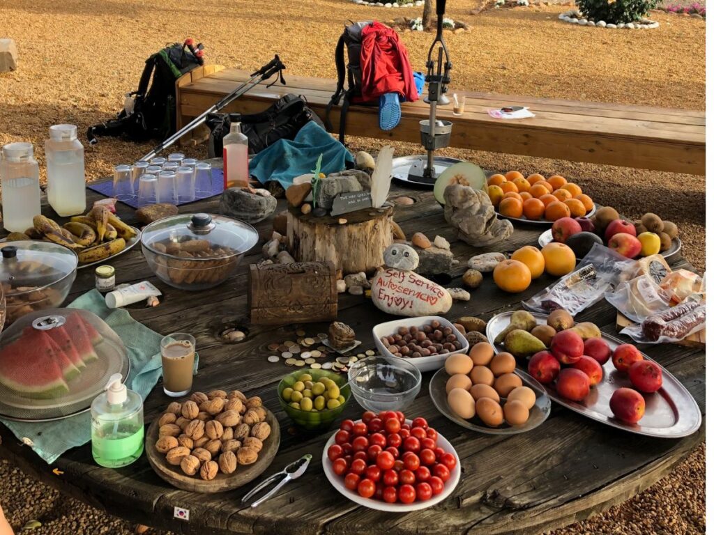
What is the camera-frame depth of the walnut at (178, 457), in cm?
153.7
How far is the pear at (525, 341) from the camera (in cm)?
203.1
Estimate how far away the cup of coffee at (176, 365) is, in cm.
183.6
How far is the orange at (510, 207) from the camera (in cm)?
313.1
